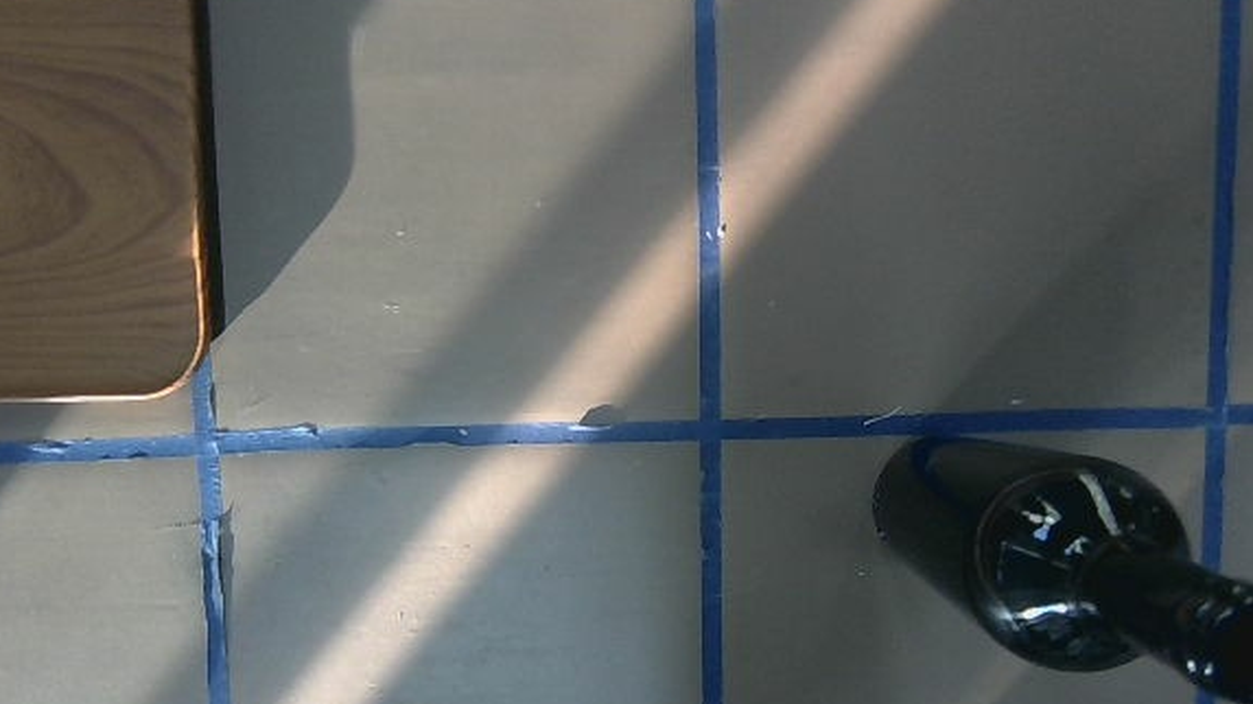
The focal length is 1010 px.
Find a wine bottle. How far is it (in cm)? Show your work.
Location: (1059, 545)
Endpoints: (1075, 669), (1113, 465)
Apparent span = √((1113 − 1075)² + (669 − 465)²) = 208 px
Actual span ≈ 6.8 cm
Depth = focal length × actual span / apparent span = 1010 × 6.8 / 208 = 33.0 cm
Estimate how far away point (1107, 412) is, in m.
0.481
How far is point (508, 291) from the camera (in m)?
0.476
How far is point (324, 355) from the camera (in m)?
0.479
